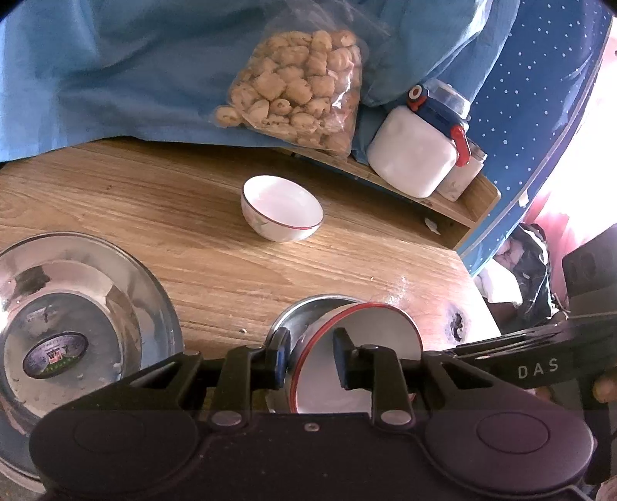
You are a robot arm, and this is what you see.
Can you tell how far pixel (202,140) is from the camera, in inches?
Roughly 11.7 in
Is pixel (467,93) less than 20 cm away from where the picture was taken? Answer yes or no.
No
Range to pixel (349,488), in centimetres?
Roughly 3.8 cm
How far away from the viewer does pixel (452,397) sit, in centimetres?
Roughly 6.5 cm
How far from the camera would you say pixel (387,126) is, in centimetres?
Roughly 34.2 cm
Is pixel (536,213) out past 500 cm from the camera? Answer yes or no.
No
